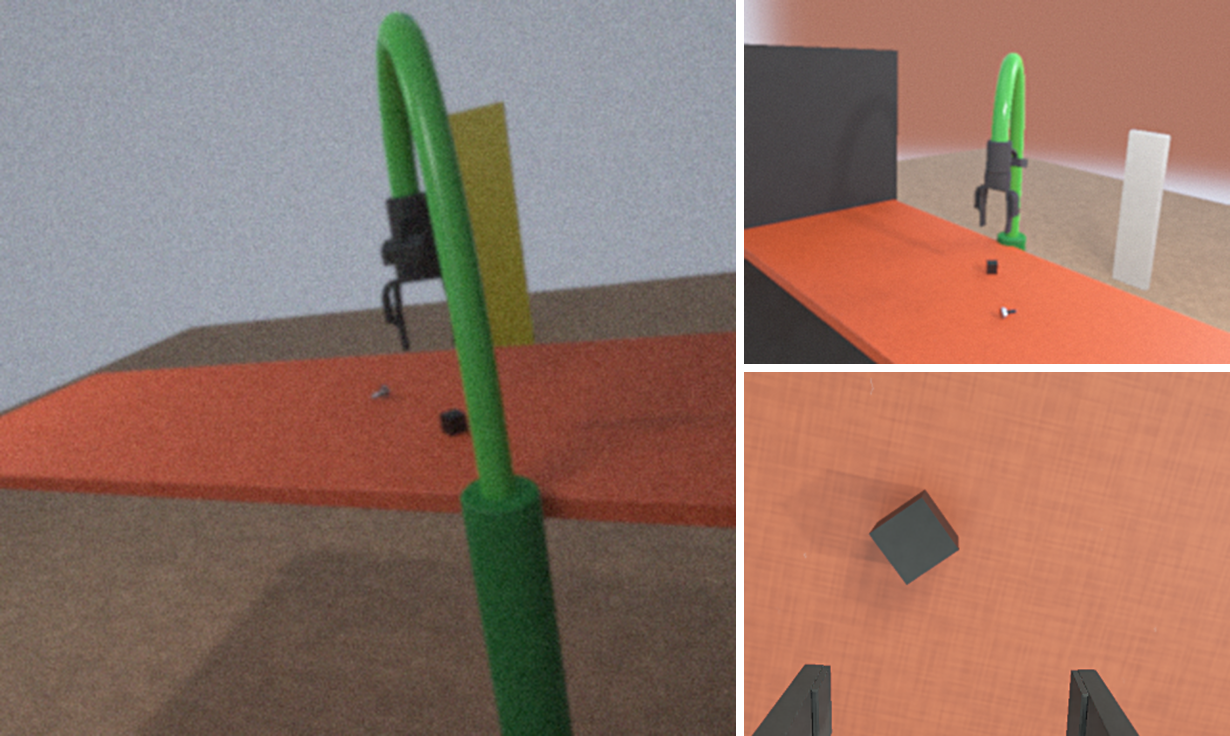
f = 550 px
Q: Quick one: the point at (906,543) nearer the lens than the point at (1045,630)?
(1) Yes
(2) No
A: 1
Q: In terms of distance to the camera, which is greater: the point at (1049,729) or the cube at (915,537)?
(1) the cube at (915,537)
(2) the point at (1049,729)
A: 2
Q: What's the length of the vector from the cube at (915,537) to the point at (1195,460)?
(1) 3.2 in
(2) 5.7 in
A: 2
